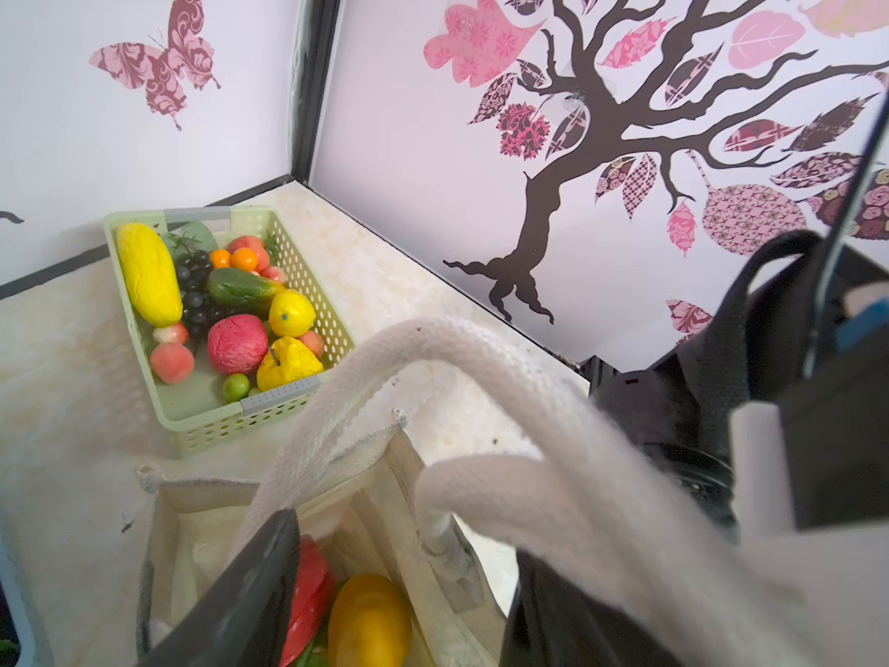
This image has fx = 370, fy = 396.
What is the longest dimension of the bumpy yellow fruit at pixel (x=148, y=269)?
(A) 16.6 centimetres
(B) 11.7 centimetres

(B) 11.7 centimetres

